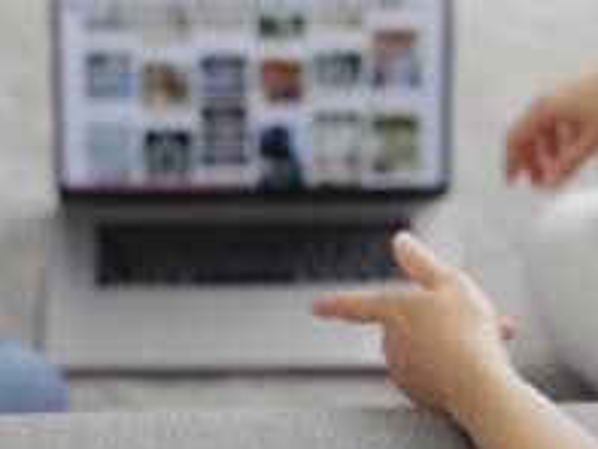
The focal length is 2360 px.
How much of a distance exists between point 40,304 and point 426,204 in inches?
17.3

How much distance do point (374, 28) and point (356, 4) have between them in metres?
0.03

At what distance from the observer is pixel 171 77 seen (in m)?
2.56

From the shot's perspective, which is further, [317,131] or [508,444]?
[317,131]

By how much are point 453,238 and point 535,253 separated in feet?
0.81

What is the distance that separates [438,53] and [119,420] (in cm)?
127

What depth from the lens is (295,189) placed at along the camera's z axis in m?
2.59

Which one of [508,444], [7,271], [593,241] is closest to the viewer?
[508,444]

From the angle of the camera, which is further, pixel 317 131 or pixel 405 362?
pixel 317 131

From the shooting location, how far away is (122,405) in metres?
2.39

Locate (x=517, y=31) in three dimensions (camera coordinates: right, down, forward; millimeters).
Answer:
(277, -245, 2998)

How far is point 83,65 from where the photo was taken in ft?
8.39

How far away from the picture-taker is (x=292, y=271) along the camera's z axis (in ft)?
8.34

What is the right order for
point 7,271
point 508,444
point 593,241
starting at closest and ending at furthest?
point 508,444 → point 593,241 → point 7,271

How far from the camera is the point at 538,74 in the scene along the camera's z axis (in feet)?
9.68

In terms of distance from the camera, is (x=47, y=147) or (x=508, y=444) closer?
(x=508, y=444)

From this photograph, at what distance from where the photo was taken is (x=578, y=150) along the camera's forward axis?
2.05 meters

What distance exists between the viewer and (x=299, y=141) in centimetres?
258

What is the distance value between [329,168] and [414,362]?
46.9 inches

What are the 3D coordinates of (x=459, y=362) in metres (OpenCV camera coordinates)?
(0.09, 0.08, 1.37)

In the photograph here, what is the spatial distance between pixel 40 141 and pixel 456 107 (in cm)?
51

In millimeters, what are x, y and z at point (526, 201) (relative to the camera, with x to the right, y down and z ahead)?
(266, -27, 2776)

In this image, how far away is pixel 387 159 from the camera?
8.54 ft
